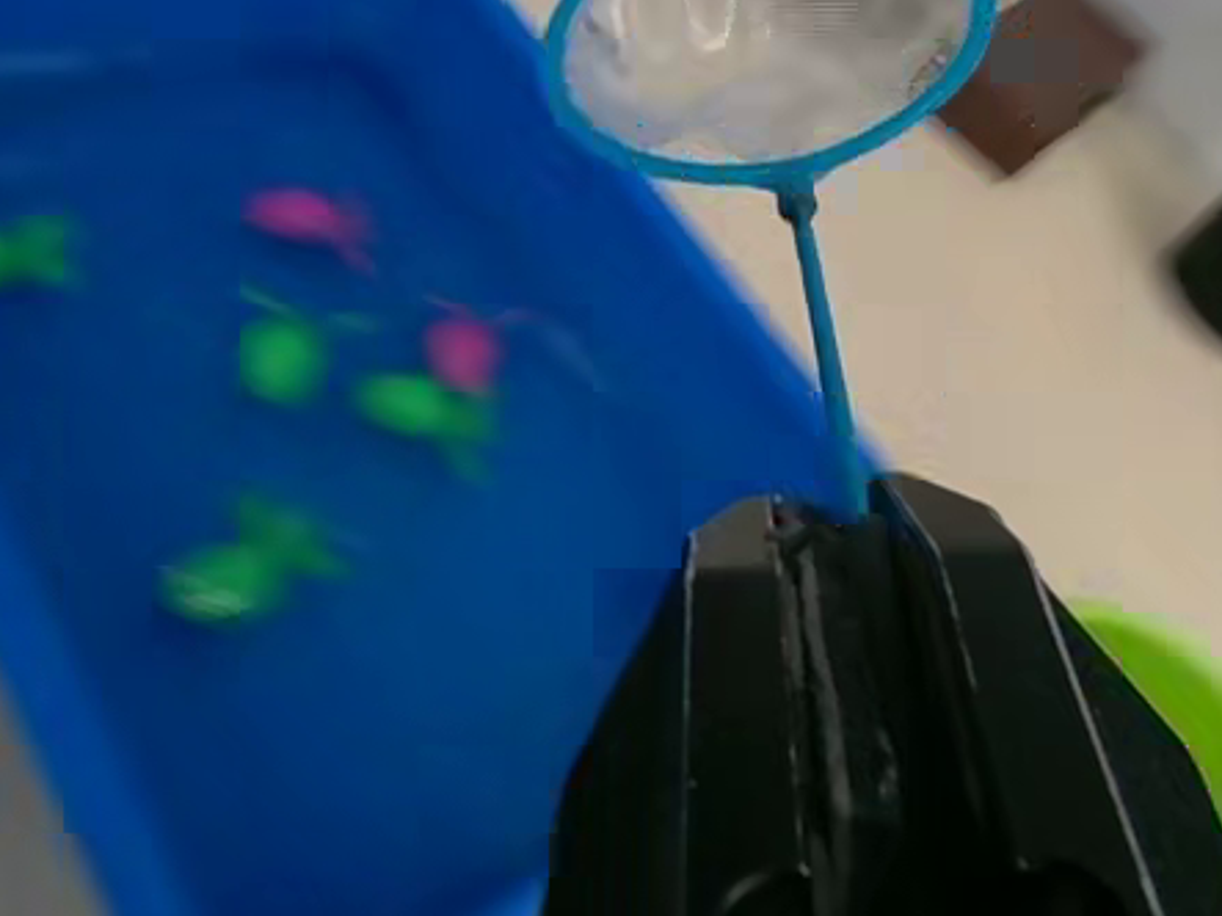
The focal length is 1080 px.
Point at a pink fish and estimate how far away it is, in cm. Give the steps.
Pixel: (288, 213)
Edge pixels: (256, 196), (366, 241)
Apparent size = √((366 − 256)² + (241 − 196)²) = 119 px
Actual size ≈ 3.2 cm
Distance from the camera = focal length × actual size ÷ apparent size = 1080 × 3.2 ÷ 119 = 29.0 cm
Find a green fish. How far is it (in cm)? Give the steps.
Pixel: (238, 580)
Edge pixels: (196, 622), (307, 523)
Apparent size = √((307 − 196)² + (622 − 523)²) = 149 px
Actual size ≈ 3.3 cm
Distance from the camera = focal length × actual size ÷ apparent size = 1080 × 3.3 ÷ 149 = 23.9 cm
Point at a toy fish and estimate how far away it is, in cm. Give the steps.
Pixel: (412, 406)
Edge pixels: (363, 381), (481, 440)
Apparent size = √((481 − 363)² + (440 − 381)²) = 132 px
Actual size ≈ 3.5 cm
Distance from the camera = focal length × actual size ÷ apparent size = 1080 × 3.5 ÷ 132 = 28.6 cm
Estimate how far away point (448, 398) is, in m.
0.294
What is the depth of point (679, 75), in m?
0.185
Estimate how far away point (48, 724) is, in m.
0.188
